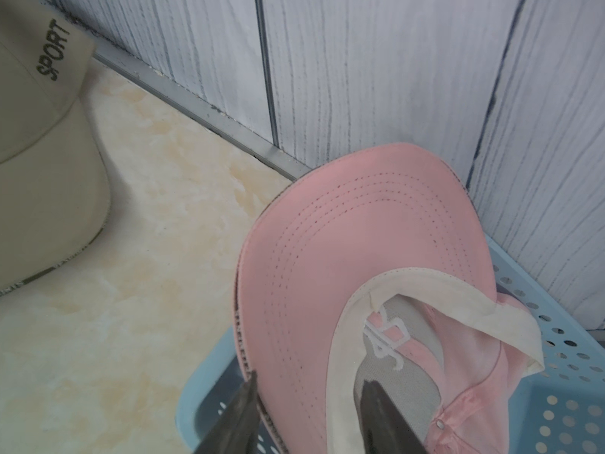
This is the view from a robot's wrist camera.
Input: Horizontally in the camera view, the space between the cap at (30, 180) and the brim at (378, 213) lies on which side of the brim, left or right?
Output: Left.
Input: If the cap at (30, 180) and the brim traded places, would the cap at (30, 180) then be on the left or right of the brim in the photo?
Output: Right.
